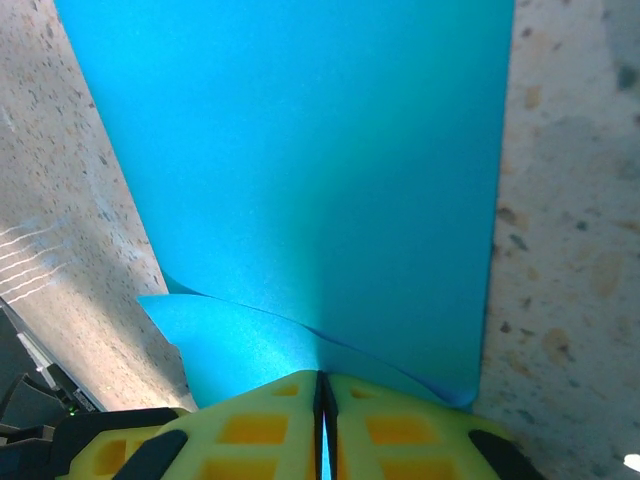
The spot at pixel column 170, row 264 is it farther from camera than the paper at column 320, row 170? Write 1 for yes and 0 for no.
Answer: 1
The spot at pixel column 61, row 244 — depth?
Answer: 19.9 cm
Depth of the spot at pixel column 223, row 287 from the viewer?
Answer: 10.5 cm
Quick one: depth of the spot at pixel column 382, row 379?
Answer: 7.9 cm
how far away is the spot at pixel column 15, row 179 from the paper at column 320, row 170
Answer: 20.6 cm
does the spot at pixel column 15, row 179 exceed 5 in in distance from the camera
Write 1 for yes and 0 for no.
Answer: 1
